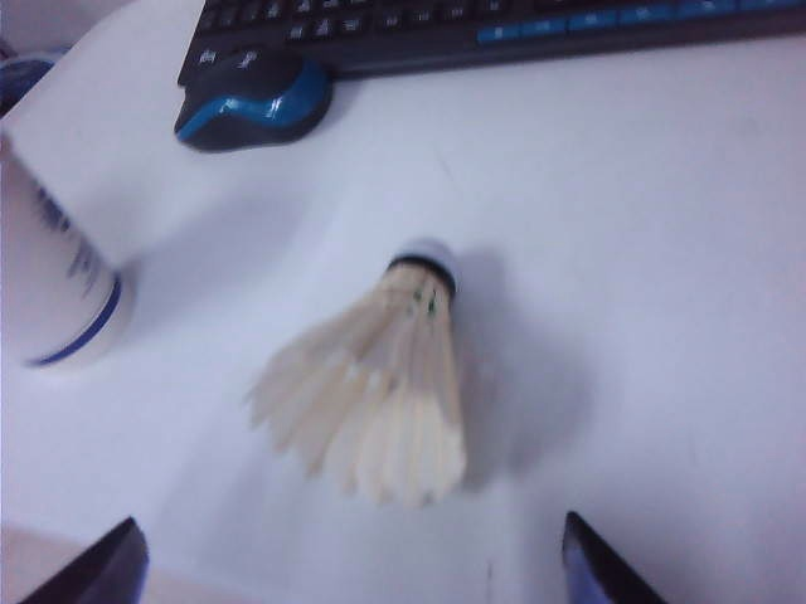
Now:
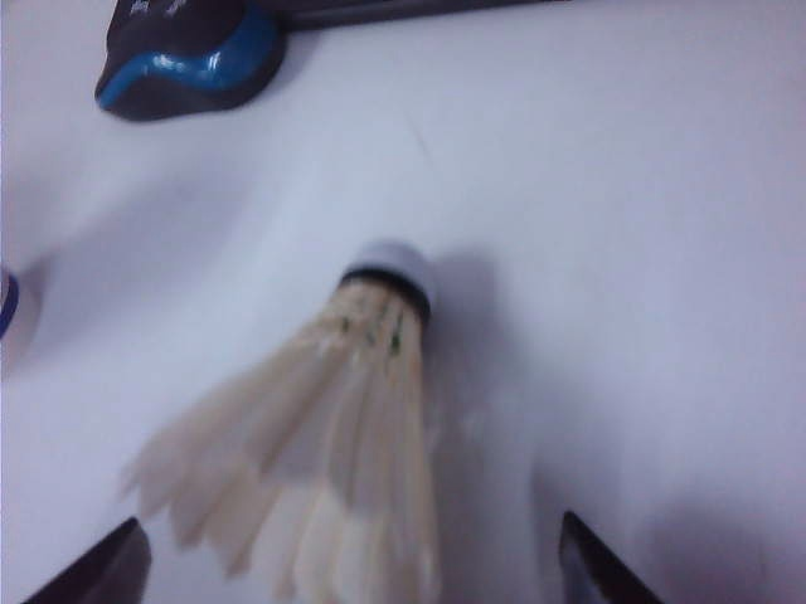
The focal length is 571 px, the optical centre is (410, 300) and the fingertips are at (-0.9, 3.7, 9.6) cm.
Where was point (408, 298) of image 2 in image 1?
[440, 279]
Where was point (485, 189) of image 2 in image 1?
[497, 201]
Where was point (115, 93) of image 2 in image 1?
[194, 129]
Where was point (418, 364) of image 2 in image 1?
[448, 323]
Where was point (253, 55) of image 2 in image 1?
[309, 99]
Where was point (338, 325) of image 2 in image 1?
[390, 292]
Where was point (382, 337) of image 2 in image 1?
[422, 302]
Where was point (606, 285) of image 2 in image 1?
[589, 270]
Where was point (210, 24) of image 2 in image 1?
[275, 74]
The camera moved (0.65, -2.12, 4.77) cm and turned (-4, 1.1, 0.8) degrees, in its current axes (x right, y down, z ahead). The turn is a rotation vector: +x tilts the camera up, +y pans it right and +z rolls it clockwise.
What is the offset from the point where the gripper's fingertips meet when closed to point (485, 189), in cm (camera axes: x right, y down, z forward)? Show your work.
In image 1: (497, 201)
Lens distortion: small
With the camera's turn undone = (497, 201) rotated by (4, -1.1, -0.8) degrees = (485, 159)
Disparity in y = 159 − 189 = -30 px
Pixels from centre = 159 − 300 = -141 px
Depth = (focal length × move down − pixels from centre × move ahead) / disparity = (571 × (-2.12) − (-141) × 4.77) / (-30) = (-1210.52 − (-672.57)) / (-30) = -537.95 / (-30) = 17.9 cm
Right of the camera = (x − centre x) × depth / focal length = (485 − 410) × 17.9 / 571 = 2.4 cm
Down from the camera = (y − centre y) × depth / focal length = (189 − 300) × 17.9 / 571 = -3.5 cm
From the fingertips = (right, down, depth) − fingertips = (2.4, -3.5, 17.9) − (-0.9, 3.7, 9.6) = (3.3, -7.2, 8.3) cm
Would the fingertips close on that exact spot? no
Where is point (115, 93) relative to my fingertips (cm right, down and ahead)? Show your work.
In image 1: (194, 129)
Lens distortion: small
With the camera's turn undone = (194, 129) rotated by (4, -1.1, -0.8) degrees = (173, 86)
Disparity in x = 173 − 115 = 58 px
Pixels from centre = 173 − 410 = -237 px
Depth = (focal length × move right − pixels from centre × move ahead) / disparity = (571 × 0.65 − (-237) × 4.77) / 58 = (371.15 − (-1130.49)) / 58 = 1501.64 / 58 = 25.9 cm
Right of the camera = (x − centre x) × depth / focal length = (115 − 410) × 25.9 / 571 = -13.4 cm
Down from the camera = (y − centre y) × depth / focal length = (93 − 300) × 25.9 / 571 = -9.4 cm
From the fingertips = (right, down, depth) − fingertips = (-13.4, -9.4, 25.9) − (-0.9, 3.7, 9.6) = (-12.5, -13.1, 16.3) cm
Would the fingertips close on that exact spot? no
